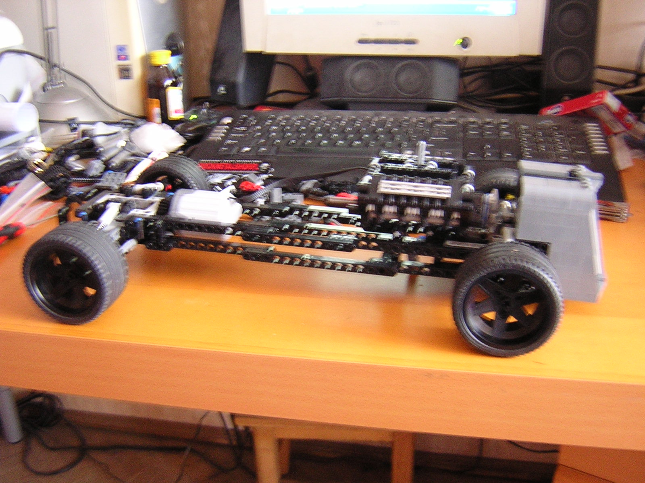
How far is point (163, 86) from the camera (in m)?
0.985
